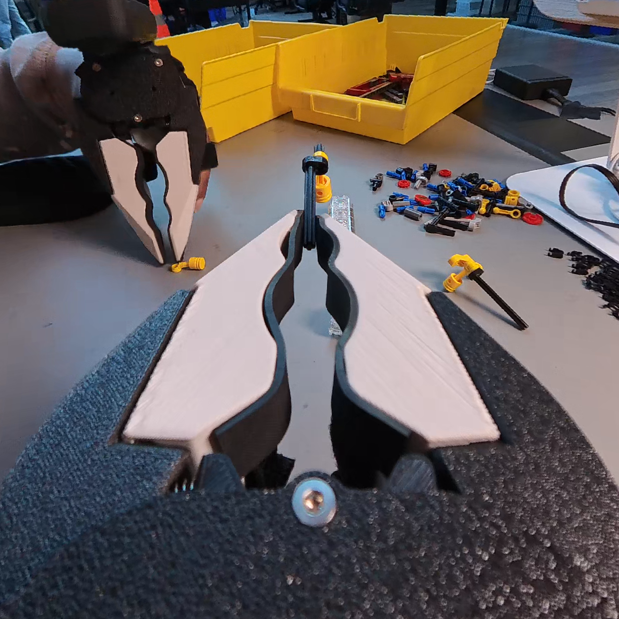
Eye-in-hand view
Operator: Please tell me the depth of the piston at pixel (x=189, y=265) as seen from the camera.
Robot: 30.6 centimetres.
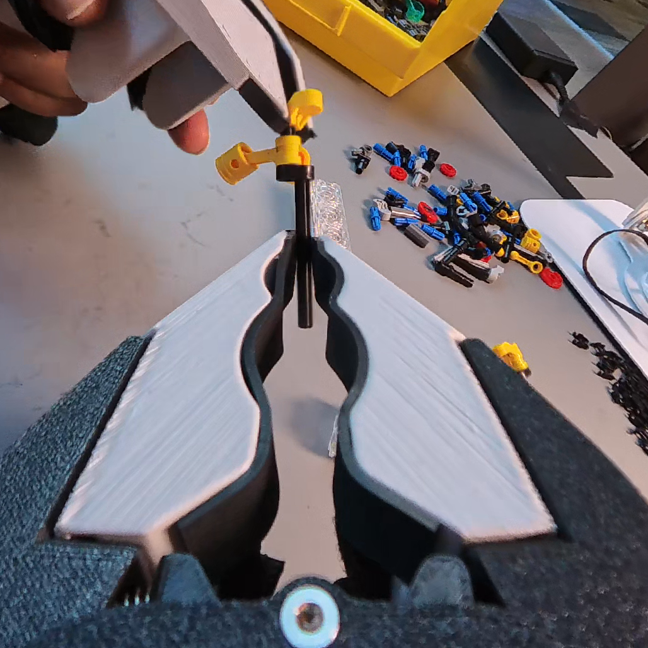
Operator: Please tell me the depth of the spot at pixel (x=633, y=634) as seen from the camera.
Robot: 5.8 centimetres.
